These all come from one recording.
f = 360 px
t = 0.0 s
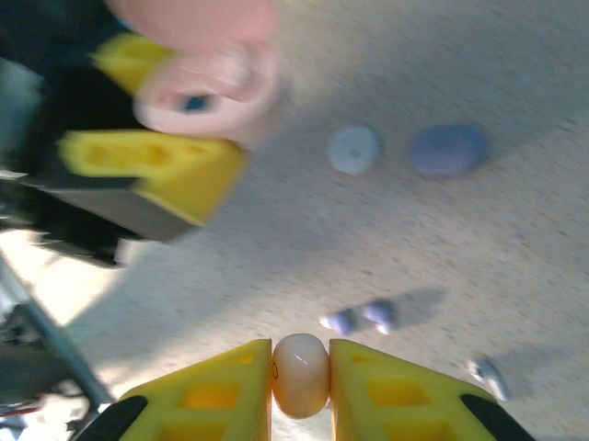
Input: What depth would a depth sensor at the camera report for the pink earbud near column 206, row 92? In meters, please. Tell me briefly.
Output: Looks like 0.129 m.
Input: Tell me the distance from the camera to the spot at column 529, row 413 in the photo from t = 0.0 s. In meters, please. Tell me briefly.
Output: I'd say 0.248 m.
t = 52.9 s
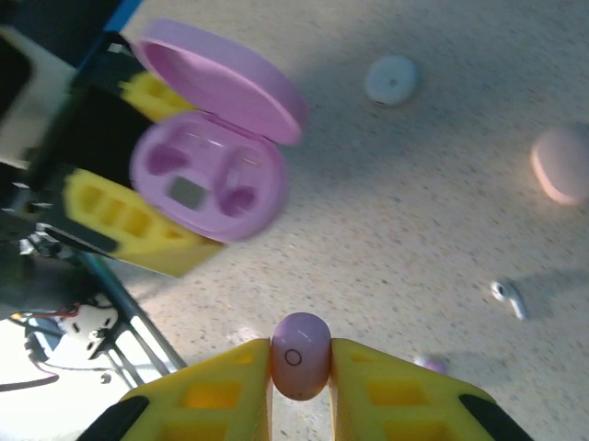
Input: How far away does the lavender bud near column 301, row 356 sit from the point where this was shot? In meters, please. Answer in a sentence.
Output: The camera is 0.083 m from the lavender bud near column 301, row 356.
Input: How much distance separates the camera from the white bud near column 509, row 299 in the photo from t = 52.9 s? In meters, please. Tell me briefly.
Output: Looks like 0.267 m.
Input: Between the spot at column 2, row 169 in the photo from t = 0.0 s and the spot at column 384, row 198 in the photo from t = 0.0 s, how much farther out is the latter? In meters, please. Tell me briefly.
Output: I'd say 0.192 m.
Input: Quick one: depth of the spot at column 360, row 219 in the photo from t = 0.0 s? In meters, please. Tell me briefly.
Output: The depth is 0.335 m.
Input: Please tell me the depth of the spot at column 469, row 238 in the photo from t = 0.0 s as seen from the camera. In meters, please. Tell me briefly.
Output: Roughly 0.295 m from the viewpoint.
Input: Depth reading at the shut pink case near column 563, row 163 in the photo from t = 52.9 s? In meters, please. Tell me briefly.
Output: 0.257 m, roughly.
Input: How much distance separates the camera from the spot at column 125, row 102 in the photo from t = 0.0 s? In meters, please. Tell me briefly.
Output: 0.170 m from the camera.
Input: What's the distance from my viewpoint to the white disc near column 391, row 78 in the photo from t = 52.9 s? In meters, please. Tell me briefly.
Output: Roughly 0.334 m from the viewpoint.
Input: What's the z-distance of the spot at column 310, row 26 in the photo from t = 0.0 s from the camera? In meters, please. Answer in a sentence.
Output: The spot at column 310, row 26 in the photo from t = 0.0 s sits about 0.429 m away.
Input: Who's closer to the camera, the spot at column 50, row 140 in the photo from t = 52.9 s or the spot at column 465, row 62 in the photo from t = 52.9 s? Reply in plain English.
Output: The spot at column 50, row 140 in the photo from t = 52.9 s, by the look of it.
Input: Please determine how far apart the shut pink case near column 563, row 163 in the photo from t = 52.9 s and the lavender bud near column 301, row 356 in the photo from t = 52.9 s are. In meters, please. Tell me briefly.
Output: Approximately 0.269 m.
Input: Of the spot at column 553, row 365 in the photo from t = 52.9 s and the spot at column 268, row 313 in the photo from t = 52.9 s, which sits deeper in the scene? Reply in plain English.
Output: the spot at column 268, row 313 in the photo from t = 52.9 s
